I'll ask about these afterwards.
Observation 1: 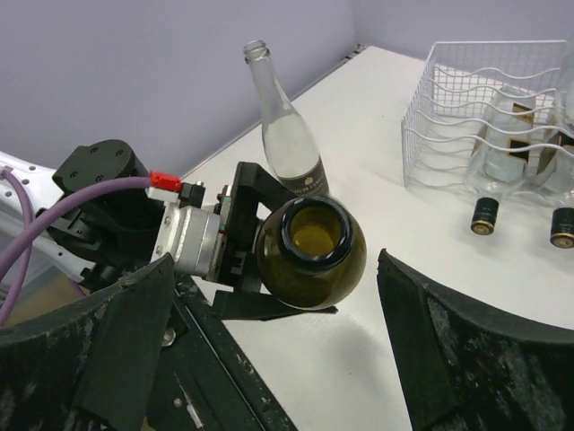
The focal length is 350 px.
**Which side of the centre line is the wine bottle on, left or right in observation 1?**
Right

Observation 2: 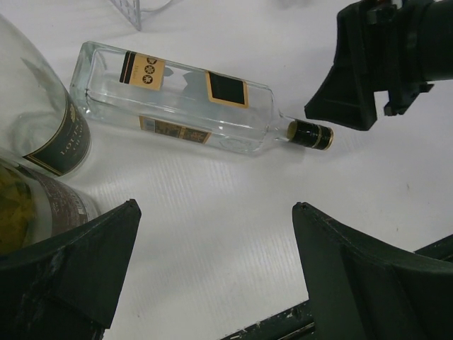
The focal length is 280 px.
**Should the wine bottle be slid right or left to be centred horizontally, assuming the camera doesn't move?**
Right

